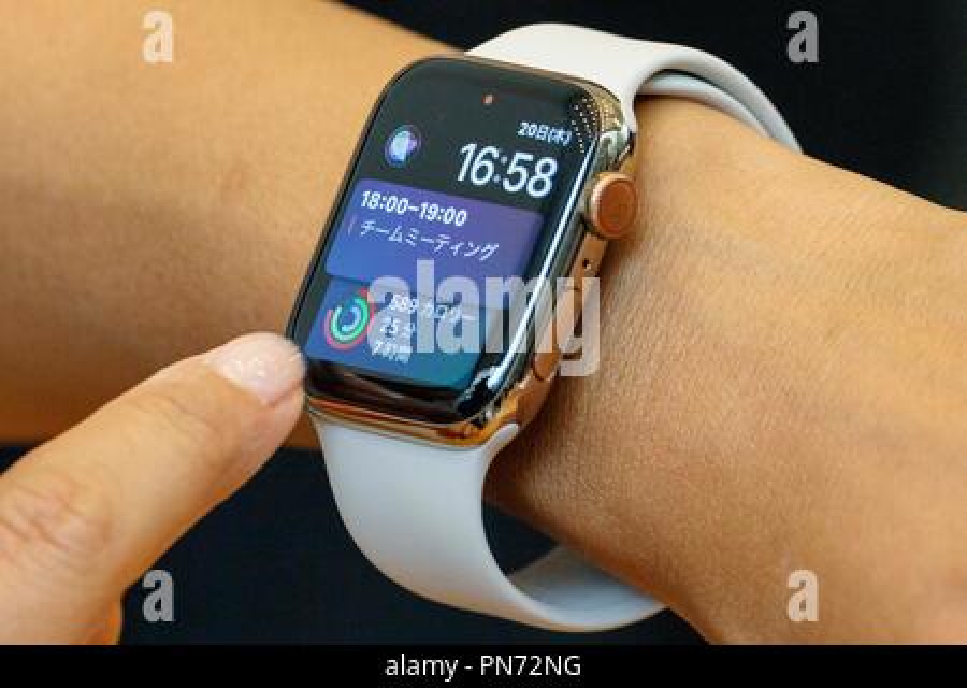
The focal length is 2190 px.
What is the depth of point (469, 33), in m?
0.309
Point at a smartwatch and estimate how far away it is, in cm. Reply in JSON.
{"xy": [478, 295], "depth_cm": 24.0}
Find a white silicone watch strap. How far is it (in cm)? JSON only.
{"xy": [445, 480], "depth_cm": 24.1}
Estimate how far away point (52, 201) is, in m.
0.281
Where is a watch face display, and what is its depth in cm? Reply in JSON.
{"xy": [445, 239], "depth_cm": 24.5}
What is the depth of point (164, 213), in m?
0.274
